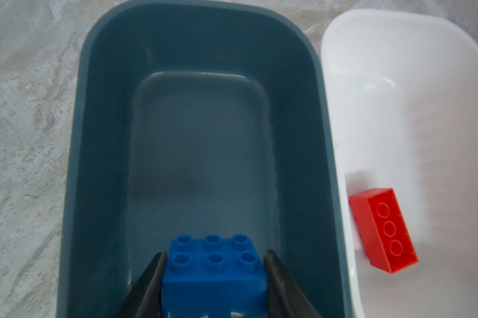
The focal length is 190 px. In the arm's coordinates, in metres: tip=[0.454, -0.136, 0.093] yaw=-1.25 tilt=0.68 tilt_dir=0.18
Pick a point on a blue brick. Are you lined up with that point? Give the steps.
Blue brick: at (215, 276)
Spot straight below the gripper: (212, 263)
Error right in the picture ≈ -0.001 m
Error up in the picture ≈ 0.003 m
Picture right, in the arm's axes = (cos(yaw), sin(yaw)) = (cos(-1.25), sin(-1.25)) = (0.315, -0.949)
Picture up, in the arm's axes = (-sin(yaw), cos(yaw)) = (0.949, 0.315)
Move = error right × picture right + error up × picture up = -0.001 × (0.315, -0.949) + 0.003 × (0.949, 0.315) = (0.003, 0.002) m
New position = tip + move = (0.454, -0.136) + (0.003, 0.002) = (0.457, -0.134) m
Length of the move = √(0.003² + 0.002²) = 0.004 m
Lined up (within 0.02 m)? 0.004 < 0.02, so yes
